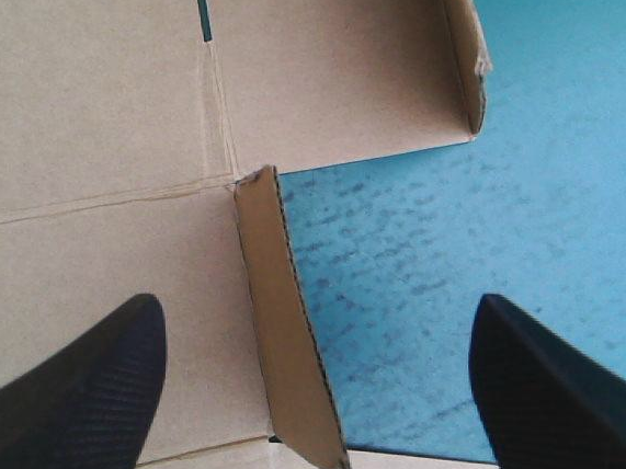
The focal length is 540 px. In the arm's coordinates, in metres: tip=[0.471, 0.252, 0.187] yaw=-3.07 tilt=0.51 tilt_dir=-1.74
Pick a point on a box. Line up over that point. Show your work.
Box: pixel (115, 127)
Where the gripper would land: (280, 301)
Offset right in the image ≈ -0.068 m
Offset up in the image ≈ 0.068 m
Image right, in the arm's axes = (cos(yaw), sin(yaw)) = (cos(-3.07), sin(-3.07)) = (-0.997, -0.072)
Image up, in the arm's axes = (-sin(yaw), cos(yaw)) = (0.072, -0.997)
Move = offset right · image right + offset up · image up = -0.068 · (-0.997, -0.072) + 0.068 · (0.072, -0.997) = (0.073, -0.063) m
Target = tip + move = (0.471, 0.252) + (0.073, -0.063) = (0.544, 0.189) m
Distance to move = √(0.073² + (-0.063)²) = 0.096 m
Already lined up (within 0.02 m)? 0.096 ≥ 0.02, so no
